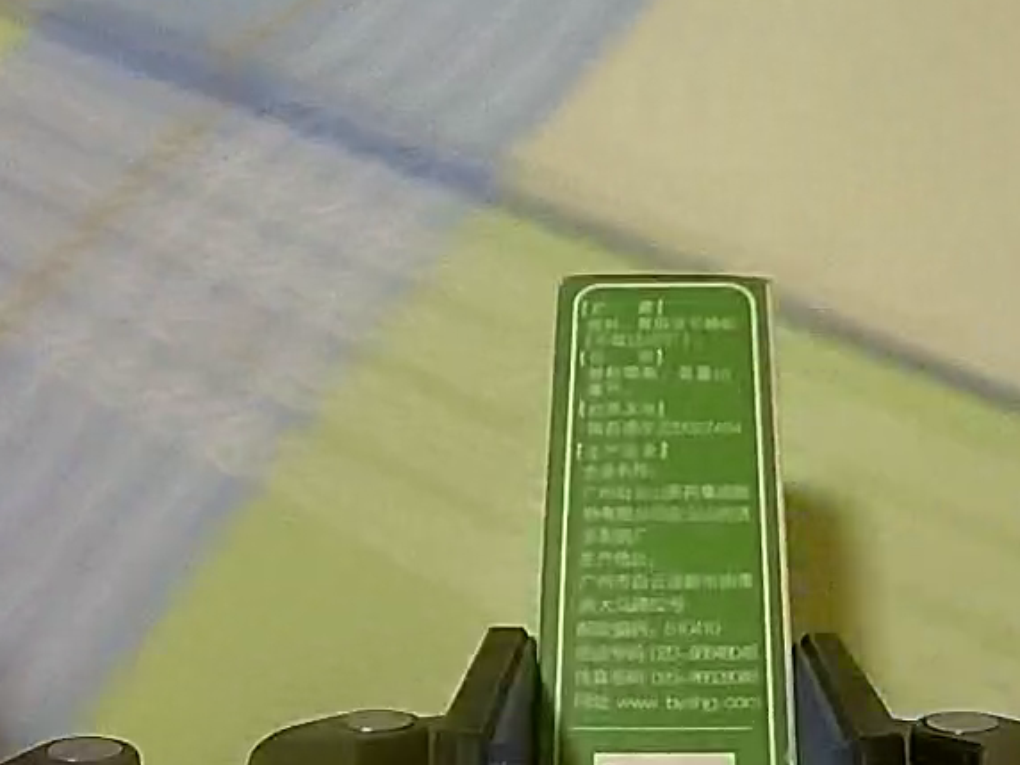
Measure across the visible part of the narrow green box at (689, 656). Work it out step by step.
Real span: about 2.5 cm
Endpoints: (539, 656), (790, 656)
Span in pixels = 790 - 539 = 251 px
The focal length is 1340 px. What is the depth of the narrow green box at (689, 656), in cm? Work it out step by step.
Distance from the camera = focal length * real span / span in pixels = 1340 * 2.5 / 251 = 13.3 cm
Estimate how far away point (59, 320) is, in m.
0.26
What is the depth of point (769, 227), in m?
0.26
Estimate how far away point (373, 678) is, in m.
0.21
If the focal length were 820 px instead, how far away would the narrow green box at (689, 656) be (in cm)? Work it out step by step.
Distance from the camera = focal length * real span / span in pixels = 820 * 2.5 / 251 = 8.2 cm
